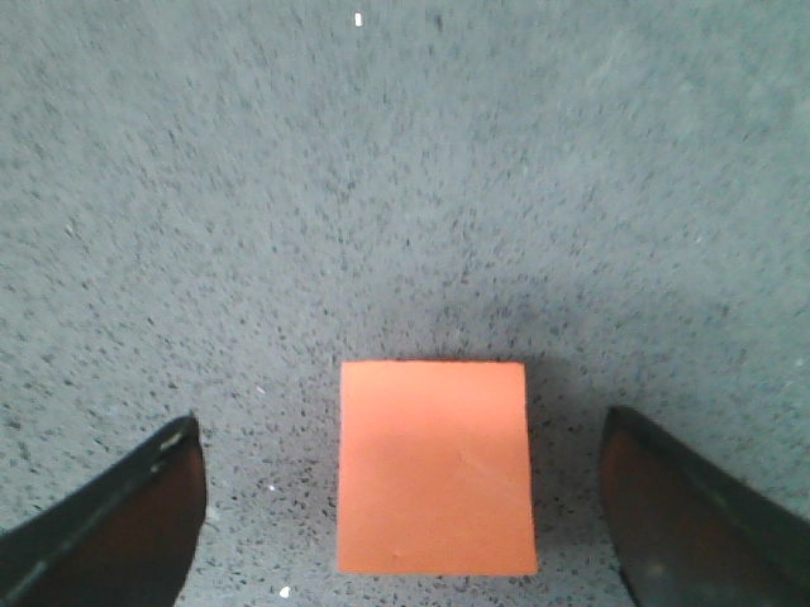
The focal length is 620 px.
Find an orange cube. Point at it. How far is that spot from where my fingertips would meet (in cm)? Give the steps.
Where the fingertips would meet: at (416, 459), depth ≈ 11.7 cm
Orange cube: at (434, 493), depth ≈ 18.7 cm
Ahead = object depth − fingertip depth = 18.7 − 11.7 = 7.0 cm
Right of the fingertips ≈ 0.7 cm
Down from the fingertips ≈ 2.9 cm
Total distance = √(ahead² + right² + down²) = √(7.0² + 0.7² + 2.9²) = 7.6 cm
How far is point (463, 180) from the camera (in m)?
0.298
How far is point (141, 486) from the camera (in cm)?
8.8
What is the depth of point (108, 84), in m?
0.308
